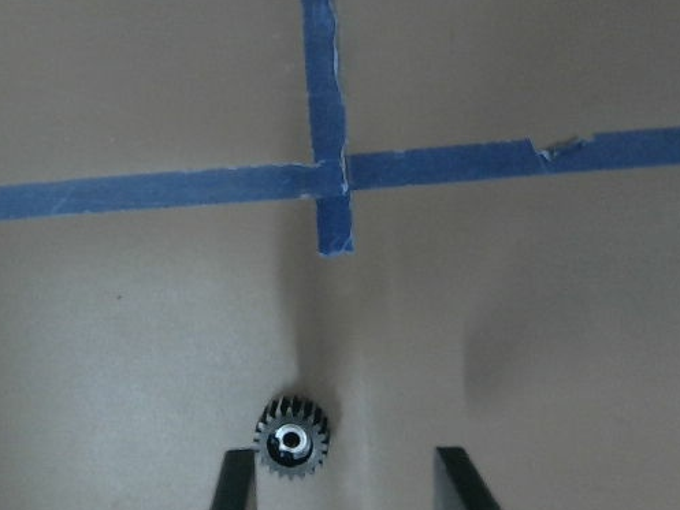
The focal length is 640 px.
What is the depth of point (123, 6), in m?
0.17
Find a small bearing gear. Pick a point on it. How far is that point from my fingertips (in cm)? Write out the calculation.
Where the fingertips would meet: pixel (343, 484), depth ≈ 16.0 cm
Small bearing gear: pixel (292, 434), depth ≈ 18.3 cm
Ahead = object depth - fingertip depth = 18.3 - 16.0 = 2.3 cm
Right of the fingertips ≈ -1.3 cm
Down from the fingertips ≈ -0.6 cm
Total distance = √(ahead² + right² + down²) = √(2.3² + (-1.3)² + (-0.6)²) = 2.7 cm
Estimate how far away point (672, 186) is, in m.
0.17
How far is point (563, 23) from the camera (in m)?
0.17
